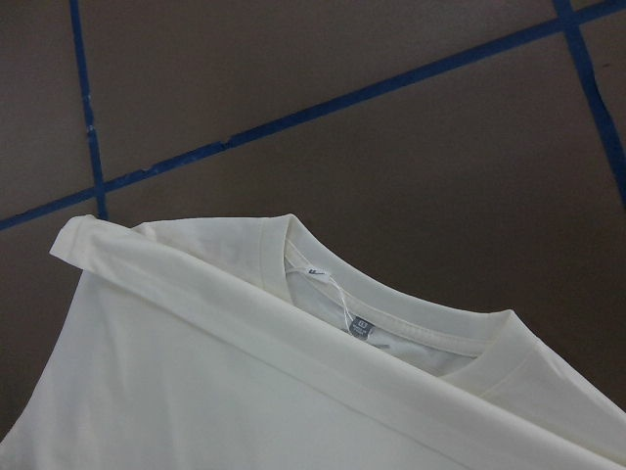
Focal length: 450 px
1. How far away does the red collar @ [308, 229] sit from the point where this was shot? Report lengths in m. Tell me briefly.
I don't see any red collar in this image.
